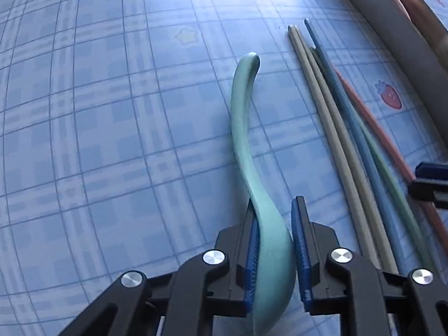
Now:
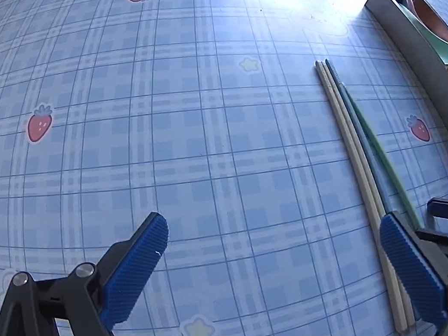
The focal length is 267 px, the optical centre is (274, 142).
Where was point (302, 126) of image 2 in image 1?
[257, 105]
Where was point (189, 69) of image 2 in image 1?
[116, 50]
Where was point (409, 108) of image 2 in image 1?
[376, 73]
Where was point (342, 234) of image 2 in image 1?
hidden
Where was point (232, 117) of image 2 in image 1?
[170, 103]
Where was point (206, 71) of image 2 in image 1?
[135, 49]
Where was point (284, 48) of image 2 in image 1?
[228, 13]
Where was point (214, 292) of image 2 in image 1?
hidden
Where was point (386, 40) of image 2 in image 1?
[343, 0]
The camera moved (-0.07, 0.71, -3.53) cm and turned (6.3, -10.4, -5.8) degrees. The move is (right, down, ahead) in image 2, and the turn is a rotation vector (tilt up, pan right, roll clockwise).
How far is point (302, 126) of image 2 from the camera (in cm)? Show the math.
In image 1: (257, 105)
Lens distortion: small
With the camera's turn undone = (257, 105) rotated by (-6.3, 10.4, 5.8) degrees = (308, 135)
Parallax in y = 135 − 126 = 9 px, too small to triangulate
Estimated depth ≈ 19.4 cm
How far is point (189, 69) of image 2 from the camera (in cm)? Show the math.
In image 1: (116, 50)
Lens distortion: too large to triangulate
Estimated depth ≈ 19.1 cm
